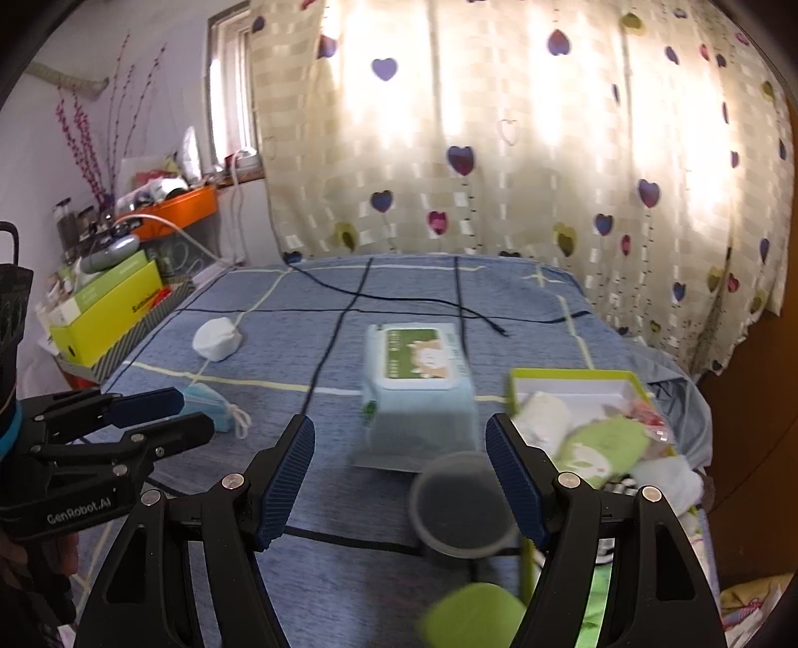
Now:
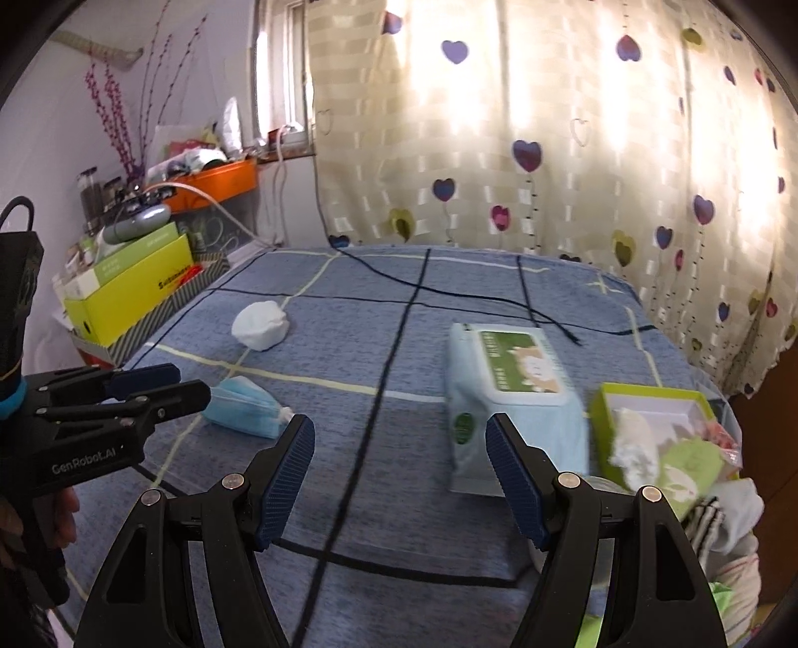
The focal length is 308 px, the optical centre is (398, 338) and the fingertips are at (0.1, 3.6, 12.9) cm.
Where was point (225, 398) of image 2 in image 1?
[185, 400]
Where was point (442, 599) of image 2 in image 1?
[350, 560]
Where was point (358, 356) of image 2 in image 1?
[296, 359]
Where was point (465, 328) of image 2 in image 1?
[377, 328]
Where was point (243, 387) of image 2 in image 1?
[201, 391]
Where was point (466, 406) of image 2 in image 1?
[370, 395]
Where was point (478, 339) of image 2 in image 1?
[384, 336]
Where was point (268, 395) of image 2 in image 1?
[221, 396]
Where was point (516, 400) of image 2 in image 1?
[404, 386]
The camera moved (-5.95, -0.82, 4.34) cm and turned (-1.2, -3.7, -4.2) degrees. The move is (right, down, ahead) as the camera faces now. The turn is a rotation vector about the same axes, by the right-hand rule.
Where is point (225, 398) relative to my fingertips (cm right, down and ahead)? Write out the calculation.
In image 1: (185, 400)
Lens distortion: too large to triangulate
Depth ≈ 23.2 cm
Right of the camera ≈ -14.9 cm
Down from the camera ≈ 5.2 cm
Offset = (right, down, depth) − fingertips = (-14.9, 5.2, 23.2) − (0.1, 3.6, 12.9) = (-15.0, 1.6, 10.3) cm
Is that point where the fingertips would close? no
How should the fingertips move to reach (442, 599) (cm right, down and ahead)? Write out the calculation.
In image 1: (350, 560)
Lens distortion: too large to triangulate
Depth ≈ 13.5 cm
Right of the camera ≈ 2.7 cm
Down from the camera ≈ 15.8 cm
Offset = (right, down, depth) − fingertips = (2.7, 15.8, 13.5) − (0.1, 3.6, 12.9) = (2.6, 12.2, 0.6) cm
Is that point where the fingertips would close? no
